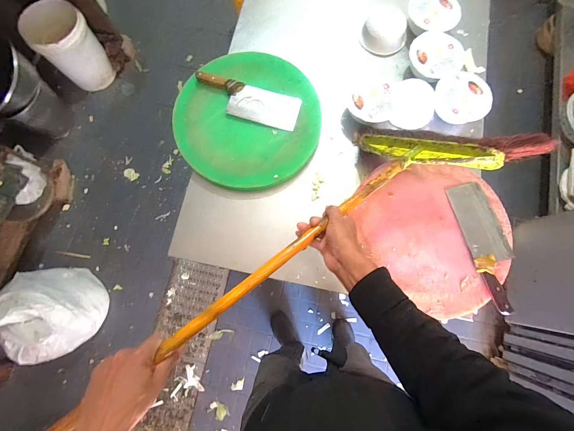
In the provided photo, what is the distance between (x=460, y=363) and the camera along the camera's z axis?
0.35 m

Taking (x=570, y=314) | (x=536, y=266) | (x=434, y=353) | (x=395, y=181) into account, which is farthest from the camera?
(x=536, y=266)

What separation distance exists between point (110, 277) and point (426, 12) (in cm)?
177.8

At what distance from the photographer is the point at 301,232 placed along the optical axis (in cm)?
51.4

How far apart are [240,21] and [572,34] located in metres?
1.96

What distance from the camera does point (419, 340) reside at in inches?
14.69

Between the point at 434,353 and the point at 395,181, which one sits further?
the point at 395,181

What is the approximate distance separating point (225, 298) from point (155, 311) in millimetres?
1227

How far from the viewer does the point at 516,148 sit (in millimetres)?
515

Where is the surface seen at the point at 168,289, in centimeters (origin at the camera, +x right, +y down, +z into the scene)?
(-63.8, 39.9, 148.3)

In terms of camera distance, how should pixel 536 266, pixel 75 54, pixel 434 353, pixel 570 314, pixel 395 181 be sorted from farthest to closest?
1. pixel 75 54
2. pixel 536 266
3. pixel 570 314
4. pixel 395 181
5. pixel 434 353

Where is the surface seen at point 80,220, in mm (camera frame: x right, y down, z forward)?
(-1180, 27, 1570)

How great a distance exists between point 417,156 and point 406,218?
0.572 ft

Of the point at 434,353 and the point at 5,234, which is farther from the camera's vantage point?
the point at 5,234

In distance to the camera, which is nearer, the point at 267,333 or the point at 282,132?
the point at 282,132

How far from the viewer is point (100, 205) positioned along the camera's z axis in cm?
158.3

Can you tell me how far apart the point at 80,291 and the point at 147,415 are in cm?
69.4

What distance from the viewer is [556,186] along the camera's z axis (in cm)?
143.5

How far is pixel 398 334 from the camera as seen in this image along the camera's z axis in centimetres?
38.3

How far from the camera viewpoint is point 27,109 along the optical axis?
1.39 metres

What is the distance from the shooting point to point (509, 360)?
125.6 centimetres

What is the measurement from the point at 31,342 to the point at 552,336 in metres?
2.16

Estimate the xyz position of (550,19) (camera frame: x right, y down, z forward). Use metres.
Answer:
(1.649, -1.225, 1.723)
